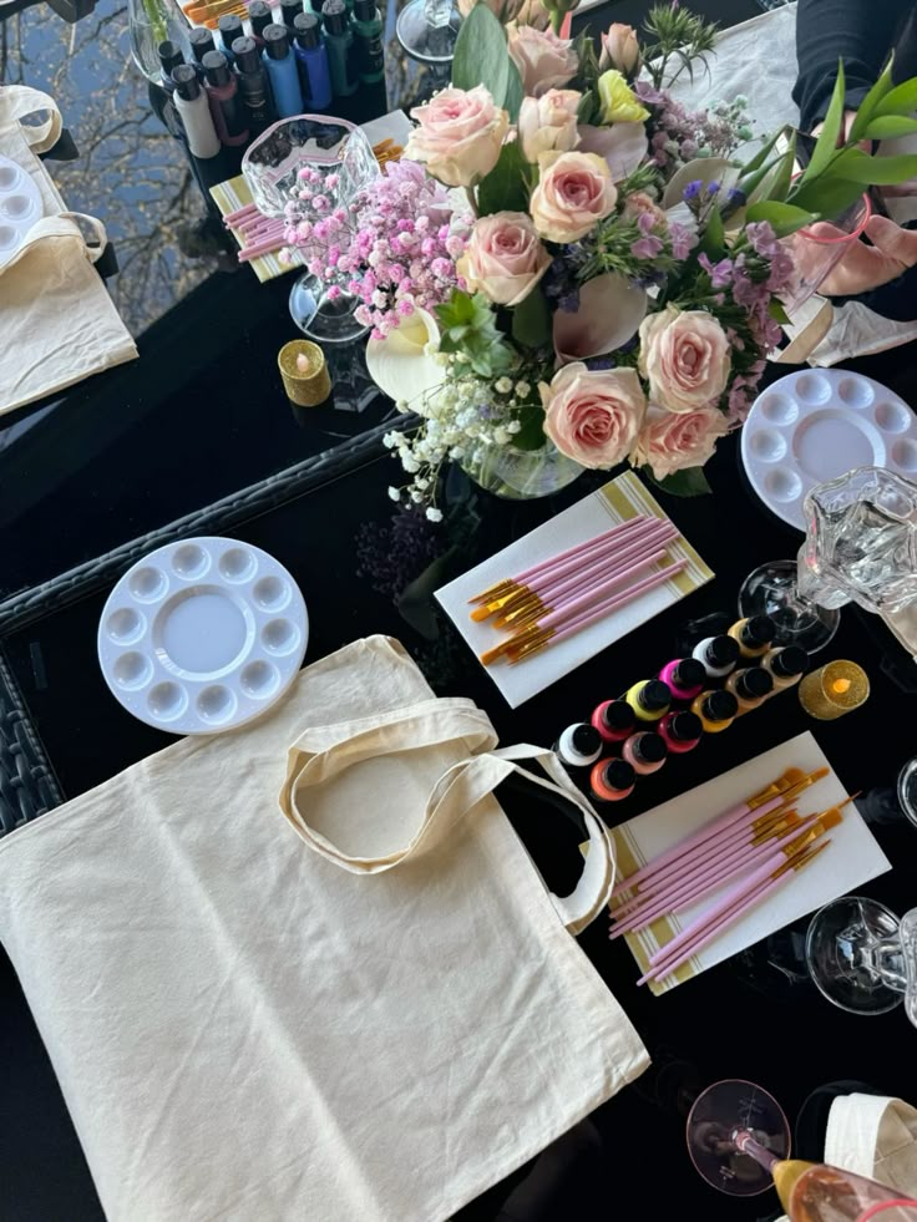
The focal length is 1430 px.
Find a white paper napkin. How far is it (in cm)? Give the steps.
Position in the image: (548, 546)
Opposite edges: (474, 650), (663, 516)
Apparent span = sqrt((663 - 474)**2 + (650 - 516)**2) = 232 px
Physical span ~ 18.1 cm
Depth = focal length * physical span / apparent span = 1430 * 18.1 / 232 = 111.6 cm
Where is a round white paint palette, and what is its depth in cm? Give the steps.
Position in the image: (203, 634)
Opposite edges: (106, 677), (300, 594)
Apparent span = sqrt((300 - 106)**2 + (677 - 594)**2) = 211 px
Physical span ~ 16.0 cm
Depth = focal length * physical span / apparent span = 1430 * 16.0 / 211 = 108.4 cm
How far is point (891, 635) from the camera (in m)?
1.133
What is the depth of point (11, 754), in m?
1.067
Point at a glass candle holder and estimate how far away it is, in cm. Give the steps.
Position in the image: (834, 690)
Opposite edges: (801, 704), (866, 677)
Apparent span = sqrt((866 - 801)**2 + (704 - 677)**2) = 70 px
Physical span ~ 5.4 cm
Depth = focal length * physical span / apparent span = 1430 * 5.4 / 70 = 110.3 cm
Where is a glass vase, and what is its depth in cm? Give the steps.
Position in the image: (521, 471)
Opposite edges: (462, 468), (582, 472)
Apparent span = sqrt((582 - 462)**2 + (472 - 468)**2) = 120 px
Physical span ~ 9.3 cm
Depth = focal length * physical span / apparent span = 1430 * 9.3 / 120 = 110.8 cm
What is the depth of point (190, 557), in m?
1.109
